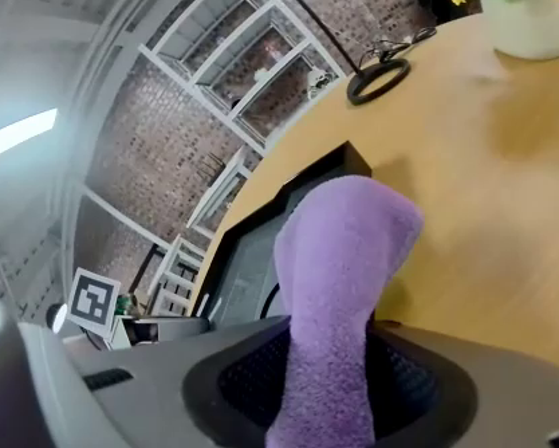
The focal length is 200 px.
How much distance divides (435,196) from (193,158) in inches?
104.80

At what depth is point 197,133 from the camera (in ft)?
7.285

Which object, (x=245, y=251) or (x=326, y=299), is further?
(x=245, y=251)

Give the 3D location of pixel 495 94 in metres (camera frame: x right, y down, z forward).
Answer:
(0.195, -0.127, 0.100)

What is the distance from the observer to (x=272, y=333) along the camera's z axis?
0.262 feet

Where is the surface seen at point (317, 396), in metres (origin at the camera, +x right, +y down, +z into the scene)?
(0.012, 0.073, 0.069)

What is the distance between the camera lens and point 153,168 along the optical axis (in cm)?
243.6

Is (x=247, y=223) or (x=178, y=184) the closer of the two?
(x=247, y=223)

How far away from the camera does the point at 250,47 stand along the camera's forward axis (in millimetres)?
1684

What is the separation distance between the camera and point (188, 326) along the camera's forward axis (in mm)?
265

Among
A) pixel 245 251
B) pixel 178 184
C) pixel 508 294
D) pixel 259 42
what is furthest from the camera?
pixel 178 184

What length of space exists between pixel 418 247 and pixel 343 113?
1.126 ft

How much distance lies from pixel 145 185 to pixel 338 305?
312.7 cm

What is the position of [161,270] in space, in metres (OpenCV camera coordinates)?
(-1.225, 0.468, 2.016)

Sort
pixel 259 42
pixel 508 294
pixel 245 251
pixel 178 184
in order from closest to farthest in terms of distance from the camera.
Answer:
1. pixel 508 294
2. pixel 245 251
3. pixel 259 42
4. pixel 178 184

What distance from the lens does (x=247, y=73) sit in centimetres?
184.6

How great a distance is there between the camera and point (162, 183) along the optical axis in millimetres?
2550

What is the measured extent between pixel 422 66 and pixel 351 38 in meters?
2.212

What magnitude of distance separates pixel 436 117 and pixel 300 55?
2.217 meters

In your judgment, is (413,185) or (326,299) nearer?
(326,299)

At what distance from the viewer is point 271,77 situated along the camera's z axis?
1490 millimetres

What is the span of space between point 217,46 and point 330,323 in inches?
99.65

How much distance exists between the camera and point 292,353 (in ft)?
0.268
